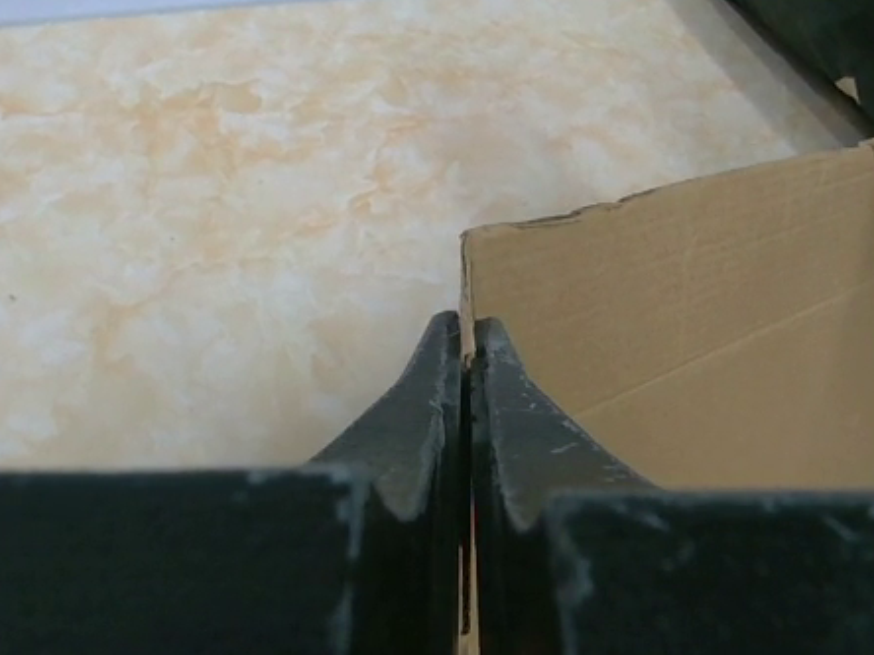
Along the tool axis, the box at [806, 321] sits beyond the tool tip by 7.1 centimetres.
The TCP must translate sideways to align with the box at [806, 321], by 11.5 centimetres to the right.
